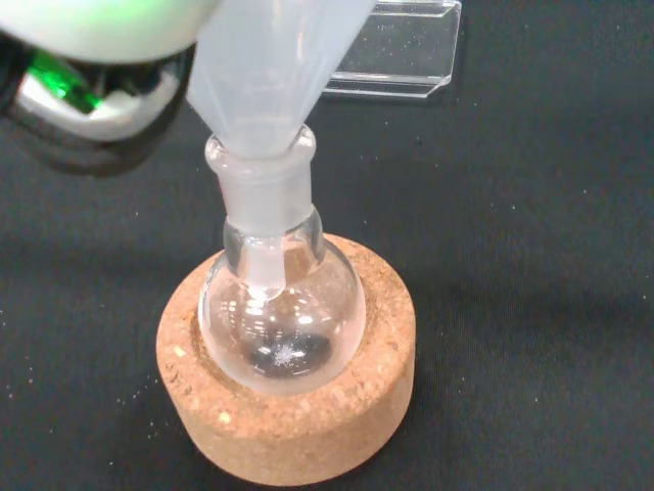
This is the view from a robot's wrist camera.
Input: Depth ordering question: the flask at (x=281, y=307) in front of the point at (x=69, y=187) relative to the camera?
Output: yep
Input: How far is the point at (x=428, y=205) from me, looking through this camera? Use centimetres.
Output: 26.9
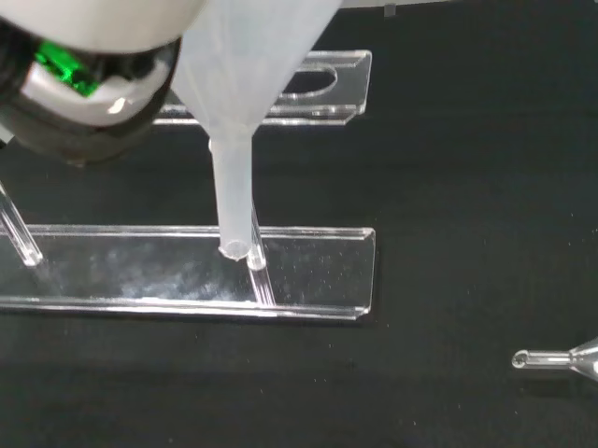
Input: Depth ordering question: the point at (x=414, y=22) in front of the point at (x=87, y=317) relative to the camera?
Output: nope
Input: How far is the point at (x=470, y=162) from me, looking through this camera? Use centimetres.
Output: 57.0
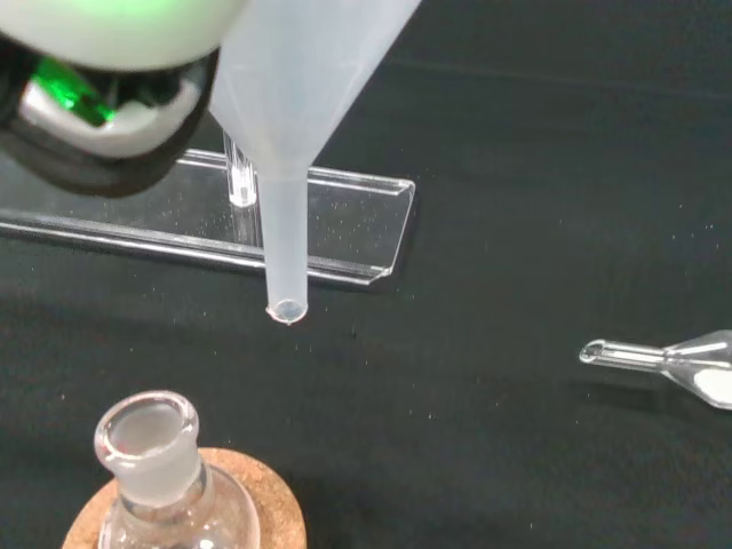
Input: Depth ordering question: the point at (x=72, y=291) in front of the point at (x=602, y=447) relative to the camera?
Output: nope
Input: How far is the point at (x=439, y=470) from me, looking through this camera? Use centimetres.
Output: 29.1
